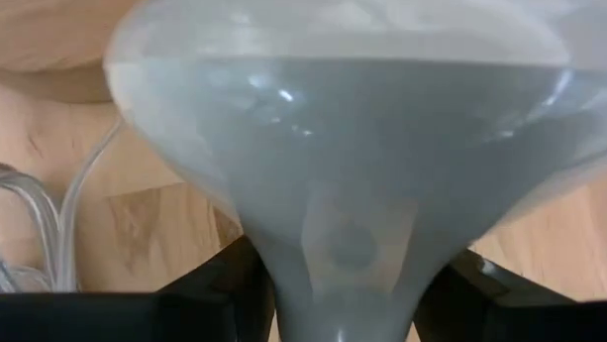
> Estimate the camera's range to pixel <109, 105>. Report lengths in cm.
13.9
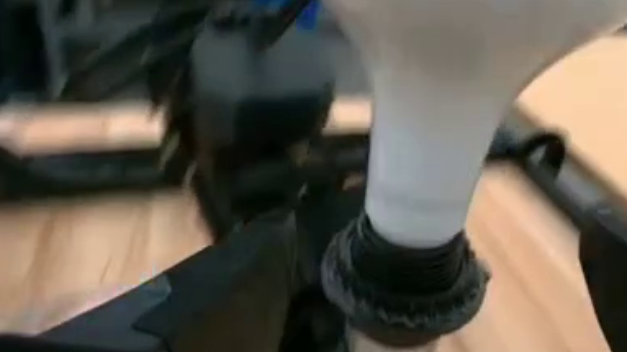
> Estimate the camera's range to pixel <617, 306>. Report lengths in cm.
8.6
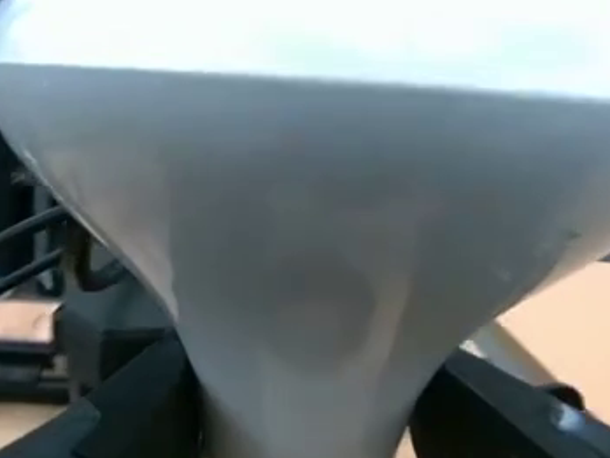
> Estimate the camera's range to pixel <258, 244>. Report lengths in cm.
6.0
